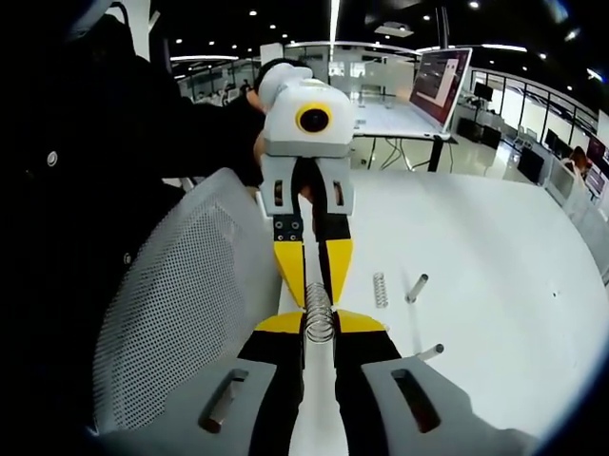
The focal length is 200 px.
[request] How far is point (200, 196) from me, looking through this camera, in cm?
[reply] 22.2cm, roughly.
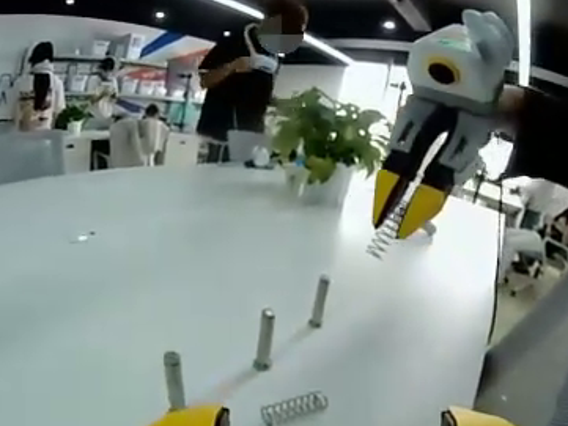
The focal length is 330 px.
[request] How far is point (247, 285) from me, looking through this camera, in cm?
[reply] 42.3cm, roughly.
